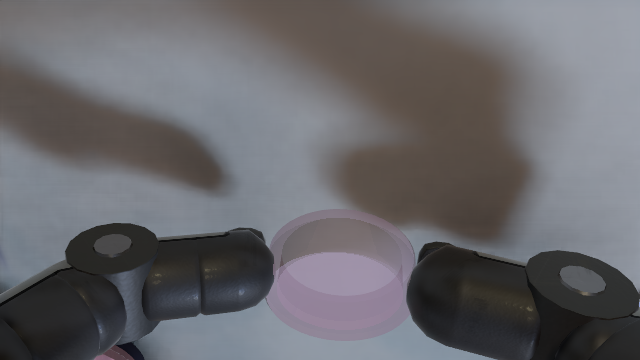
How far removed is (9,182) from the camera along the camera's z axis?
142 millimetres

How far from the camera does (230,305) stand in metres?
0.11

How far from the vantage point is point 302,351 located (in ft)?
0.53

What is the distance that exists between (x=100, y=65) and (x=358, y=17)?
2.06 inches

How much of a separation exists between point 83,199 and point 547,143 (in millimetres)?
103

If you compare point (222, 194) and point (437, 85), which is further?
point (222, 194)

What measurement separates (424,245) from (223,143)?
0.05m

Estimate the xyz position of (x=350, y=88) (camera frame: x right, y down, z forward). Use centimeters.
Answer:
(0.6, -1.8, 11.6)

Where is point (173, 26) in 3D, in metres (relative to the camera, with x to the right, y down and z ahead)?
(-0.027, -0.029, 0.114)

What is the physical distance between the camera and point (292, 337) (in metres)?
0.16

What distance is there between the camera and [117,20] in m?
0.12

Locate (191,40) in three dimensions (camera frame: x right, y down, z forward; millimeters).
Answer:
(-24, -26, 115)

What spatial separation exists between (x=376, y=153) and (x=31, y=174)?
79 millimetres

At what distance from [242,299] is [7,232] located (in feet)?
0.25

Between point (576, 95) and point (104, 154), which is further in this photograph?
point (104, 154)

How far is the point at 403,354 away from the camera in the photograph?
0.16 meters

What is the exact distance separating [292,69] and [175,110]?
0.088 ft

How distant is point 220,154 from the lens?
12.9 cm

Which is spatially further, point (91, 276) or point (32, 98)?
point (32, 98)

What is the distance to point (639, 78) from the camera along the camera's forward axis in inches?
4.24

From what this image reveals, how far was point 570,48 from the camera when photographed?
10.6cm
